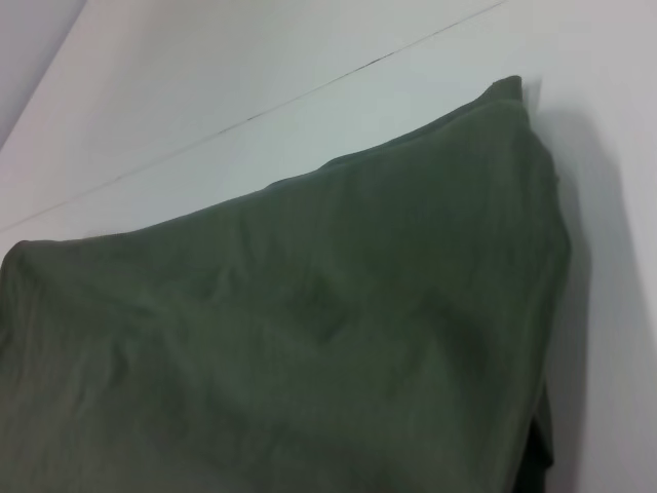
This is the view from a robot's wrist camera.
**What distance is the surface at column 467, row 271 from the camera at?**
around 10.8 in

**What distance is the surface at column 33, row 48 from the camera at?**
around 41.4 in

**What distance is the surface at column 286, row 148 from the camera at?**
around 17.2 in

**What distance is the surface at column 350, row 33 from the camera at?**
around 18.7 in

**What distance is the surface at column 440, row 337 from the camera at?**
around 10.3 in

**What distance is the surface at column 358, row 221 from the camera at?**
around 13.4 in

